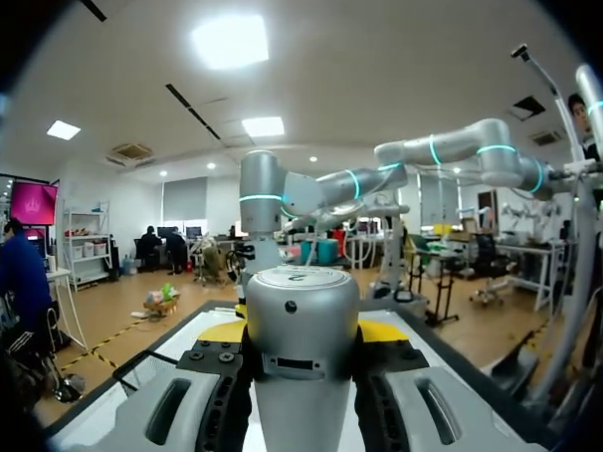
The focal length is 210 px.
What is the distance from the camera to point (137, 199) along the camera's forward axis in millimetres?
4208

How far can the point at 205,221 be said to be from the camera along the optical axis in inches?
194.76

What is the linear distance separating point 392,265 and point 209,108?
3.003m

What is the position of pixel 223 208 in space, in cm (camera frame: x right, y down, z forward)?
(-194.9, -44.0, 500.5)

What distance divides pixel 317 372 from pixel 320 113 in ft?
10.448

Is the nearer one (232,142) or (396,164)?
(396,164)

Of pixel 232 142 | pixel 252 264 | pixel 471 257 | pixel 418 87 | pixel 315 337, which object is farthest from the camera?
pixel 232 142

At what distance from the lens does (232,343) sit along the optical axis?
7.6 cm

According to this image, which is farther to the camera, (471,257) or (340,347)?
(471,257)

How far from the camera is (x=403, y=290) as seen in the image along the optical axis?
6.754 feet

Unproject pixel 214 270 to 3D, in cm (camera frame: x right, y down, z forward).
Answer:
(-156.4, 78.6, 349.7)

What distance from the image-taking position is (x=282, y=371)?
7.0cm

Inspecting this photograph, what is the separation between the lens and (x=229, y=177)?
501.8 centimetres

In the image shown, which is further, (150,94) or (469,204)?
(469,204)

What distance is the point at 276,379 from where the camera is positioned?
70mm

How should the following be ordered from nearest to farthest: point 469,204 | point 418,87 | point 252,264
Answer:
1. point 252,264
2. point 418,87
3. point 469,204

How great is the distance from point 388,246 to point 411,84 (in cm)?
193.8

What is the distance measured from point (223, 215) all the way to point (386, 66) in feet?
15.229

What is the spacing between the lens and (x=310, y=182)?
521 millimetres

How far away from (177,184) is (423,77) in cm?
571.8

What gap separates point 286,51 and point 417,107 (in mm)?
1914

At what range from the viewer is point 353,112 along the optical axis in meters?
2.661

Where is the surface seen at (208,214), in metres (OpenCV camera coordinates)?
(-2.353, -0.298, 4.968)
